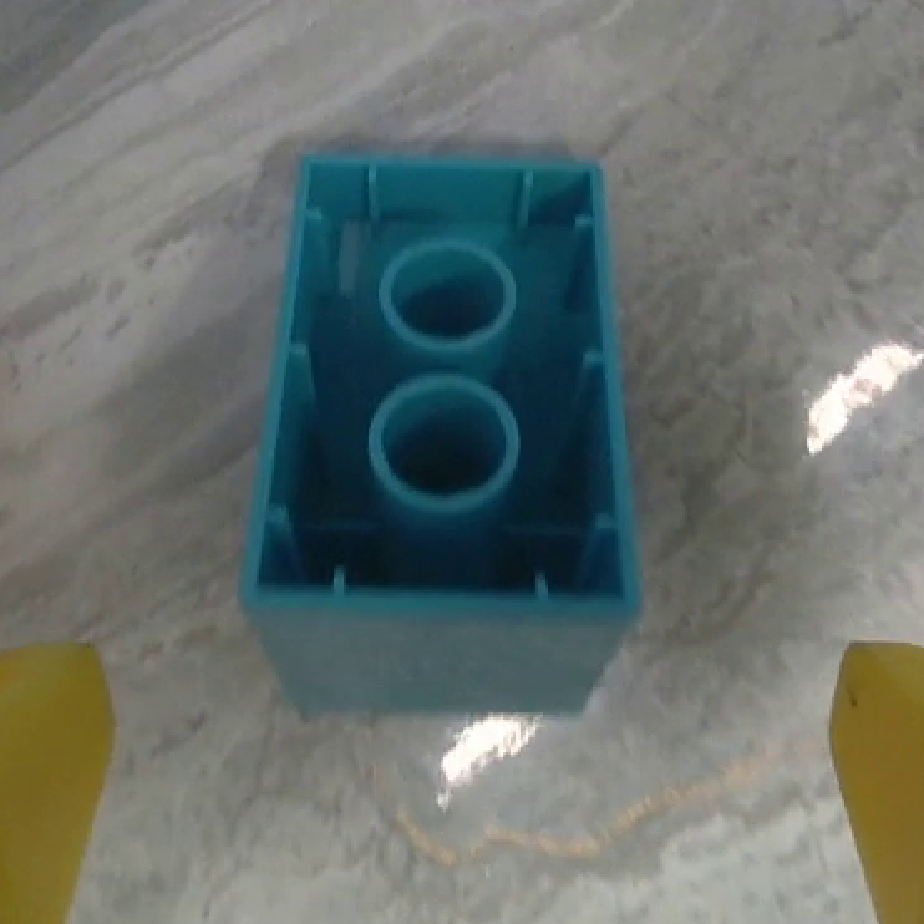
(1) Estimate the distance between the fingertips and the blue brick @ (439, 559).
Solution: 1.4 cm
